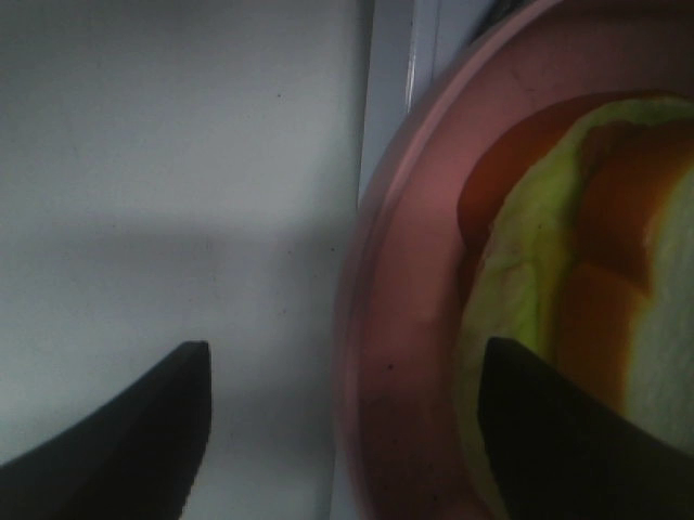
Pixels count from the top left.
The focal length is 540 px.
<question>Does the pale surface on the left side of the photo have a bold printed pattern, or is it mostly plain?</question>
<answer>It is mostly plain, with soft darker shading across it.</answer>
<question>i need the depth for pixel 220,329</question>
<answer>20.3 cm</answer>
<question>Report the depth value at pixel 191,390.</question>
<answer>10.3 cm</answer>
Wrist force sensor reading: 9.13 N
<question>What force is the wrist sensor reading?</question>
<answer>9.13 N</answer>
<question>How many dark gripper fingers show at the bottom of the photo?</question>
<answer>Two dark gripper fingers show at the bottom.</answer>
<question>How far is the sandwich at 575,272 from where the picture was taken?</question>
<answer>16.3 cm</answer>
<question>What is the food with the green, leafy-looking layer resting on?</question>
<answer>The food is resting on a pink plate.</answer>
